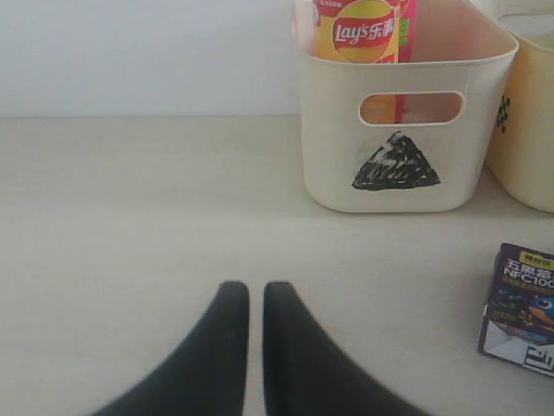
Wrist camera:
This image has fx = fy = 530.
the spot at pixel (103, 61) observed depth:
25.8 inches
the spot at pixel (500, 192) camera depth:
20.3 inches
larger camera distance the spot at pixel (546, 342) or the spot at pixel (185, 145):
The spot at pixel (185, 145)
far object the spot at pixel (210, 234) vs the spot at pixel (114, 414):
The spot at pixel (210, 234)
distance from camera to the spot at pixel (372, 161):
17.7 inches
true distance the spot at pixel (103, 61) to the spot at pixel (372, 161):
15.3 inches
